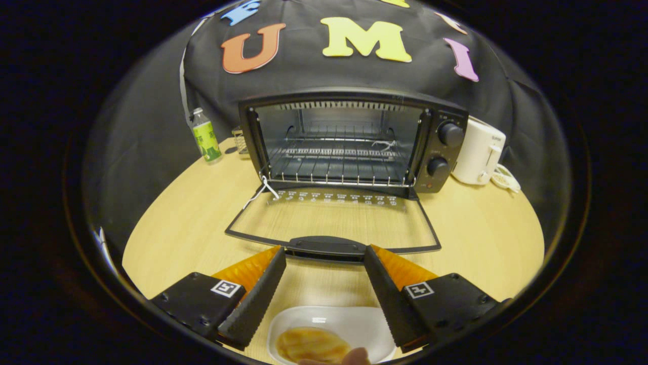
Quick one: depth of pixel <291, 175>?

roughly 28.9 centimeters

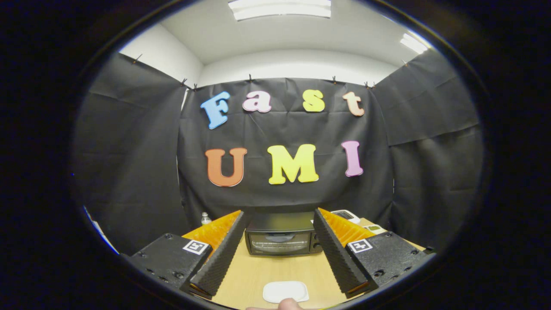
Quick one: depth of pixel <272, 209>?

roughly 86.7 centimeters

